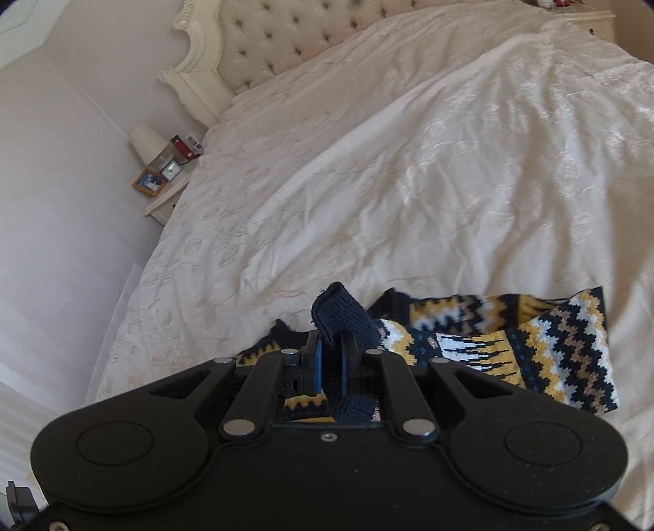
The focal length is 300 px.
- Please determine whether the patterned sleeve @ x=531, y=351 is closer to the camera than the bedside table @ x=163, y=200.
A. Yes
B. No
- A
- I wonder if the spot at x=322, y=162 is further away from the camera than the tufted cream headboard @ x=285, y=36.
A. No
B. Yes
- A
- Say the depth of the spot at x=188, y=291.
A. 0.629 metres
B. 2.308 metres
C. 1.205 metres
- A
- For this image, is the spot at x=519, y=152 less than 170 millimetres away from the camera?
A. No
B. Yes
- A
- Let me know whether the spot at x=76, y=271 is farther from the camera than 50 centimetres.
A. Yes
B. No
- A
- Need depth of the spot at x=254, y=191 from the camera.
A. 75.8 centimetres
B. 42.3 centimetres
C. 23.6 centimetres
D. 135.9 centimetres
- A
